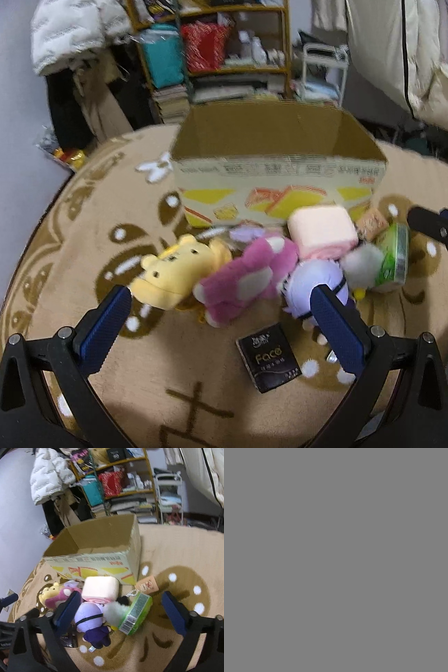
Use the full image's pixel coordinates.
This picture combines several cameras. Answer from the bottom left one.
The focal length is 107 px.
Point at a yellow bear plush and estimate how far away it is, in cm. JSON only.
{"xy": [49, 592], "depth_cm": 24.9}
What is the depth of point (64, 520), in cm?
101.0
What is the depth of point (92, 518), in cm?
114.5
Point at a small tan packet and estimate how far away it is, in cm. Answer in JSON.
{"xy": [147, 586], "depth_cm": 22.8}
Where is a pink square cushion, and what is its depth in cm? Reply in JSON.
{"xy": [101, 587], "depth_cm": 21.4}
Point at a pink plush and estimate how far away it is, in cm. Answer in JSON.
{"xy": [60, 599], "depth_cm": 21.3}
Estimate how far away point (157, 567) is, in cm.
25.9
